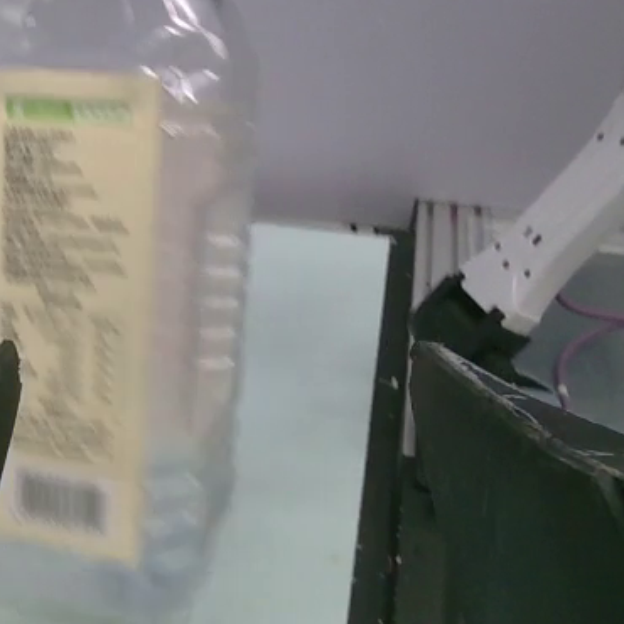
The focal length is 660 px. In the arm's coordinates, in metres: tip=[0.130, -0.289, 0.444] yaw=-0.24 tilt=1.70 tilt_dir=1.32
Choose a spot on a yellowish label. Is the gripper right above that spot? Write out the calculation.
Yellowish label: at (71, 139)
Going straight down, the gripper lands: below the image
Error right in the image ≈ -0.036 m
Error up in the image ≈ 0.059 m
Image right, in the arm's axes = (cos(yaw), sin(yaw)) = (cos(-0.24), sin(-0.24)) = (0.971, -0.238)
Image up, in the arm's axes = (-sin(yaw), cos(yaw)) = (0.238, 0.971)
Move = error right × image right + error up × image up = -0.036 × (0.971, -0.238) + 0.059 × (0.238, 0.971) = (-0.021, 0.066) m
New position = tip + move = (0.130, -0.289) + (-0.021, 0.066) = (0.109, -0.223) m
Distance to move = √((-0.021)² + 0.066²) = 0.069 m
Lined up (within 0.02 m)? 0.069 ≥ 0.02, so no
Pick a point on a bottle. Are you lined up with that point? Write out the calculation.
Bottle: at (112, 149)
Going straight down, the gripper lands: below the image
Error right in the image ≈ -0.025 m
Error up in the image ≈ 0.056 m
Image right, in the arm's axes = (cos(yaw), sin(yaw)) = (cos(-0.24), sin(-0.24)) = (0.971, -0.238)
Image up, in the arm's axes = (-sin(yaw), cos(yaw)) = (0.238, 0.971)
Move = error right × image right + error up × image up = -0.025 × (0.971, -0.238) + 0.056 × (0.238, 0.971) = (-0.011, 0.060) m
New position = tip + move = (0.130, -0.289) + (-0.011, 0.060) = (0.119, -0.229) m
Distance to move = √((-0.011)² + 0.060²) = 0.061 m
Lined up (within 0.02 m)? 0.061 ≥ 0.02, so no
